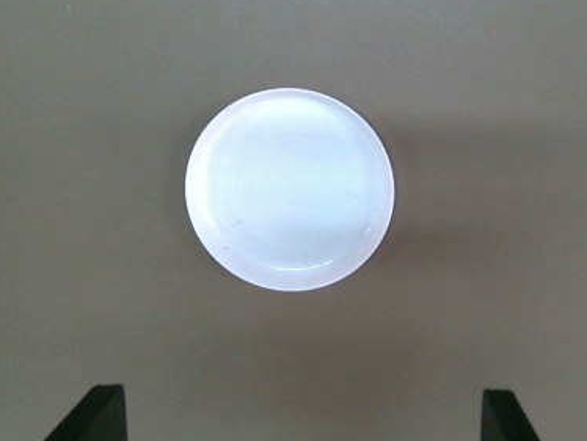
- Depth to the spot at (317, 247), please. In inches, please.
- It's about 22.3 in away.
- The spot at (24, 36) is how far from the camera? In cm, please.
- I'd say 54.3 cm.
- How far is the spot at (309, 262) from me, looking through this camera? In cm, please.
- Approximately 57.2 cm.
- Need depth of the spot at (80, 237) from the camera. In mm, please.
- 592 mm.
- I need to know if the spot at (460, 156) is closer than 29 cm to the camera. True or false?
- false
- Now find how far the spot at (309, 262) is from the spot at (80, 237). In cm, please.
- It comes to 21.7 cm.
